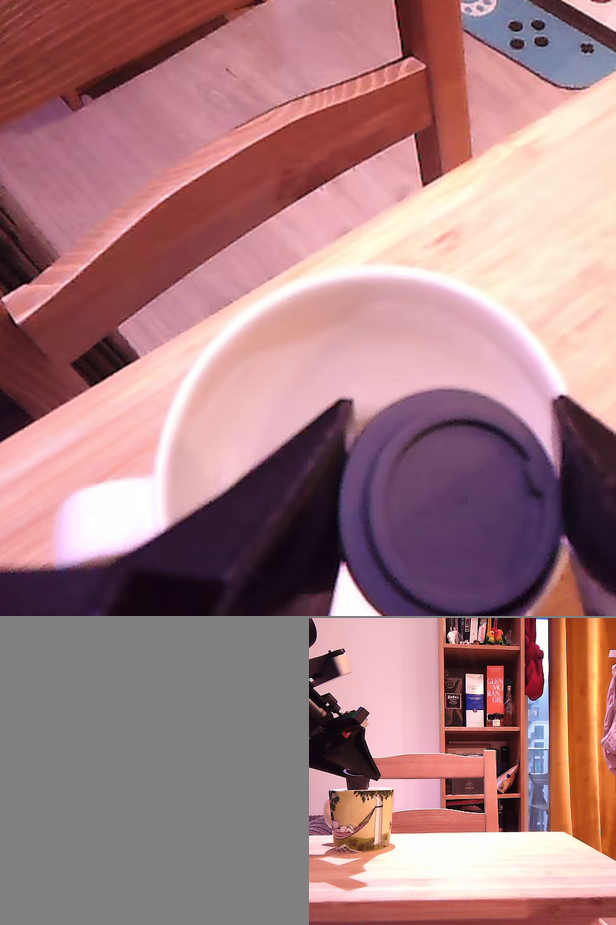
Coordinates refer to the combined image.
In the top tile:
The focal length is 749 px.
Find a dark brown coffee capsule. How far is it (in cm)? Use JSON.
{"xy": [449, 514], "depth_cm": 10.8}
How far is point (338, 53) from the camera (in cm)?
128.3
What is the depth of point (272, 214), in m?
0.46
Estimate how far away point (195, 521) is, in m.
0.09
